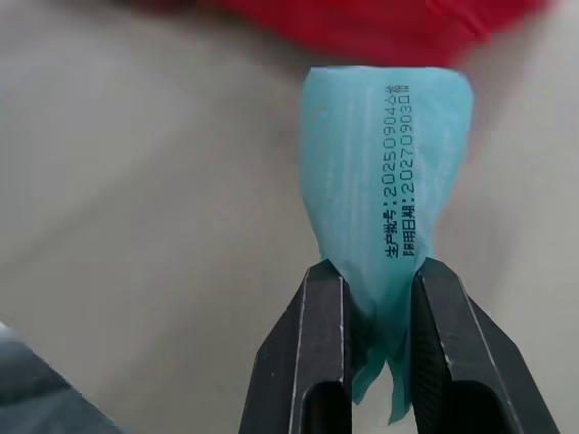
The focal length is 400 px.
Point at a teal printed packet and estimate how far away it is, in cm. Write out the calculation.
Position in the image: (387, 144)
Opposite edges: (378, 376), (388, 67)
Span in the image = sqrt((388 - 378)^2 + (376 - 67)^2) = 309 px
True span: about 7.3 cm
Depth = focal length * true span / span in the image = 400 * 7.3 / 309 = 9.4 cm
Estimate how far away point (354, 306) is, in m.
0.080
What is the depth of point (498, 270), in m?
0.157
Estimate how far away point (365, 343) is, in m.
0.081
